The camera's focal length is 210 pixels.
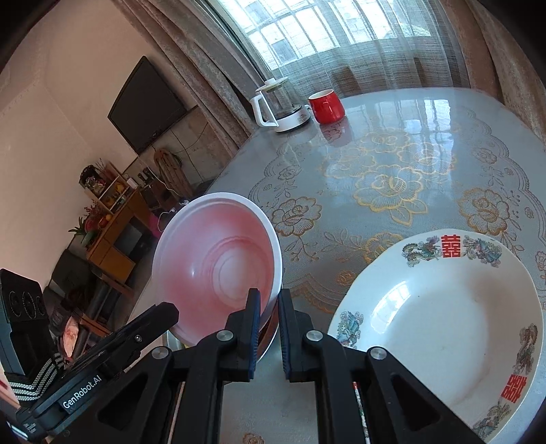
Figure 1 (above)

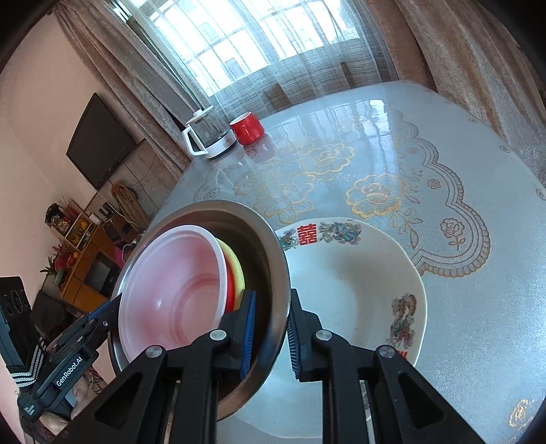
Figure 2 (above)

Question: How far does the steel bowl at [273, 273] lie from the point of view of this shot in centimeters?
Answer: 11.5

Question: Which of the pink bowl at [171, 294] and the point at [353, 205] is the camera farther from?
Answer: point at [353, 205]

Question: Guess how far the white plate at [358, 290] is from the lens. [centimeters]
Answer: 17.2

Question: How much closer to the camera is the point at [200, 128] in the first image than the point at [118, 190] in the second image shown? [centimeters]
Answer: 25.5

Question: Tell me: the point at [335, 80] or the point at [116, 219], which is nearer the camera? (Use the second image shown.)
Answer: point at [335, 80]

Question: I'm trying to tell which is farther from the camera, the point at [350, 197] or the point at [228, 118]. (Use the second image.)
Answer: point at [228, 118]

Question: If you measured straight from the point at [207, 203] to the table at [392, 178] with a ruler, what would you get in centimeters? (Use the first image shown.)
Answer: 28.1

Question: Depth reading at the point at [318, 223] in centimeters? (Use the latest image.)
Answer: 21.4

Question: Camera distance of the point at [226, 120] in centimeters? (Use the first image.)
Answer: 112.0

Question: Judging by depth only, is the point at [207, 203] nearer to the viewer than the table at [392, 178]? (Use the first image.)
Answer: Yep

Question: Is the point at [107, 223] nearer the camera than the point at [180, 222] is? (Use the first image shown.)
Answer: Nope

